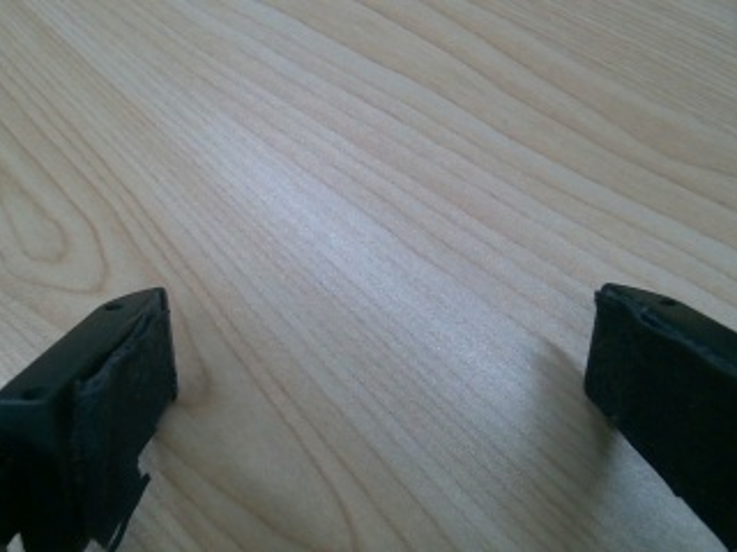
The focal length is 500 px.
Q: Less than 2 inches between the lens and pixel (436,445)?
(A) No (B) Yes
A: A
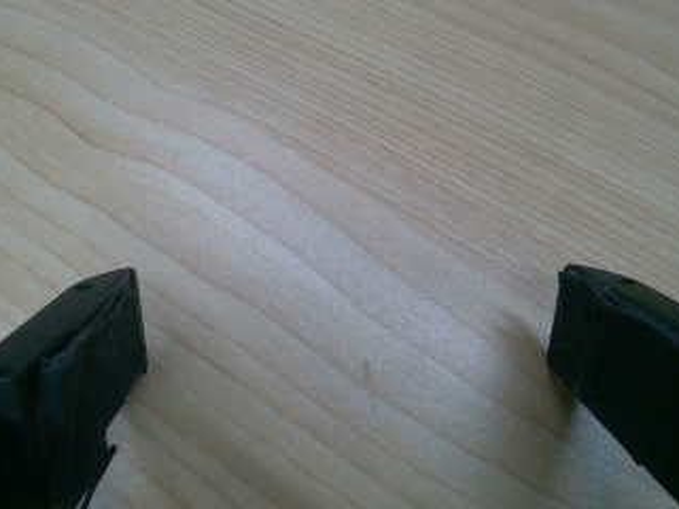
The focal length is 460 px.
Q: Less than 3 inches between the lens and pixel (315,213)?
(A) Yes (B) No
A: B
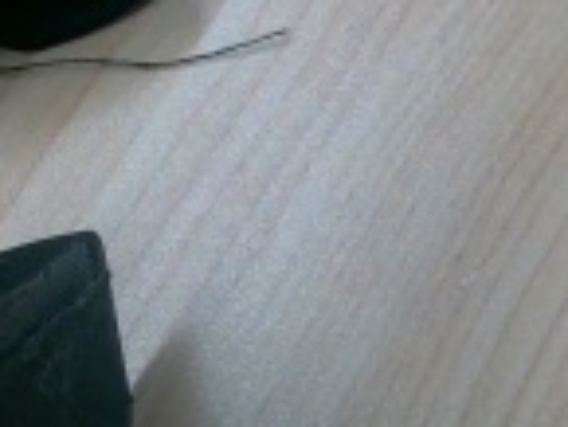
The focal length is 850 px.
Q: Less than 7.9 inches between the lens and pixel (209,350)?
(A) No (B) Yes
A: B
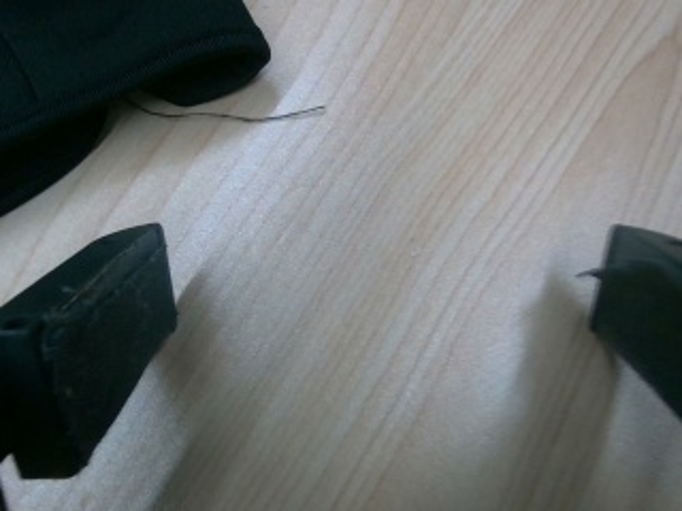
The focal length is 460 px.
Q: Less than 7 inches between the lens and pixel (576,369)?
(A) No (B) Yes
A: B
